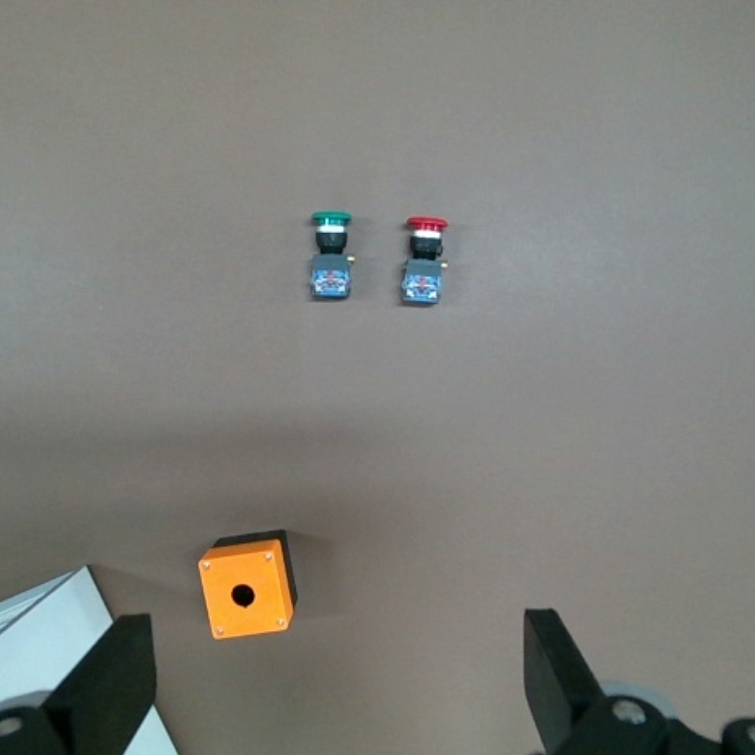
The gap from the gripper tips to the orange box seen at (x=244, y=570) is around 45 centimetres.
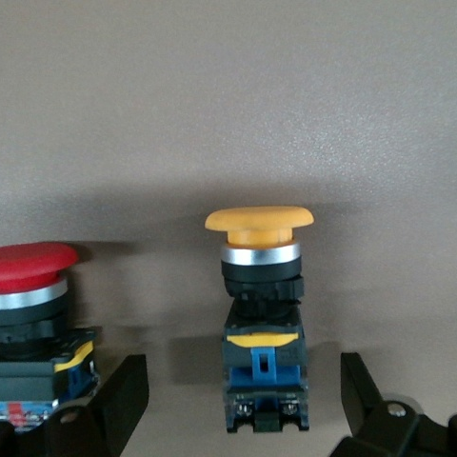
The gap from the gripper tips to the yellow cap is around 7 centimetres.
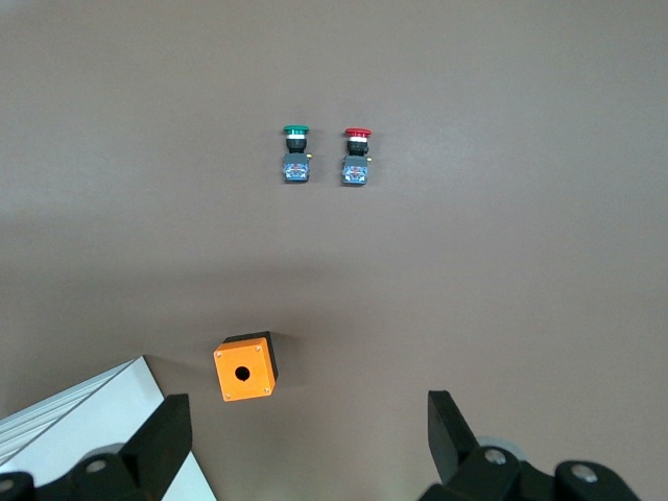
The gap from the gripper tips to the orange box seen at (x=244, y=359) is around 45 centimetres.
